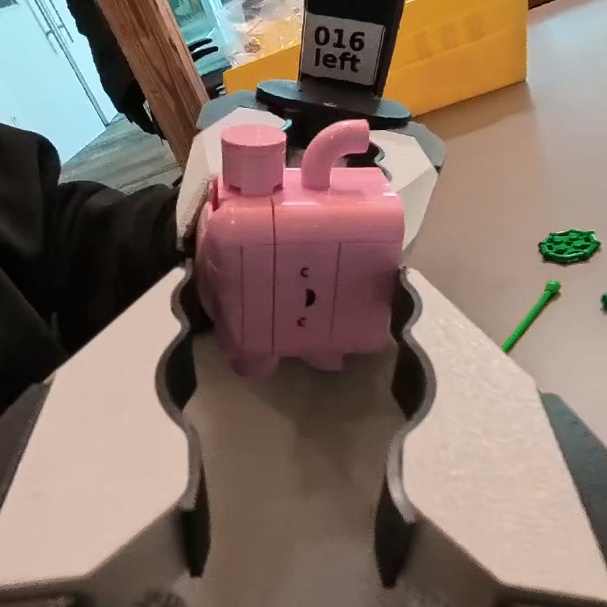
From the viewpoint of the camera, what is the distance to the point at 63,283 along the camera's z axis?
376 mm

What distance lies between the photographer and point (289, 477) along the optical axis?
0.769 ft

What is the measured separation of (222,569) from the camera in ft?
0.684

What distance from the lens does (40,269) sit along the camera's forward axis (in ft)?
1.186

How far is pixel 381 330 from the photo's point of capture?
147 millimetres

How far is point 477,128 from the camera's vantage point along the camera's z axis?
46.4cm

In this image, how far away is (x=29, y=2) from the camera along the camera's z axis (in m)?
4.438

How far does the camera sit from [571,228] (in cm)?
30.3

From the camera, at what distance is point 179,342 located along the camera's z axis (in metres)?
0.101
